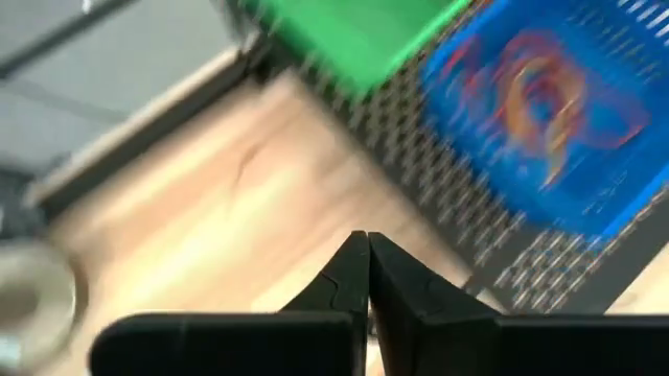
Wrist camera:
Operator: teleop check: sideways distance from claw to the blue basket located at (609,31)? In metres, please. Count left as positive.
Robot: -0.165
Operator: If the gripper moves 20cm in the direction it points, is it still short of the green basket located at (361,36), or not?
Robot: no
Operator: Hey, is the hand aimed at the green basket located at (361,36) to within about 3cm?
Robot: no
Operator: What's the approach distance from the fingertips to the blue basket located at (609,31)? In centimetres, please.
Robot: 14.2
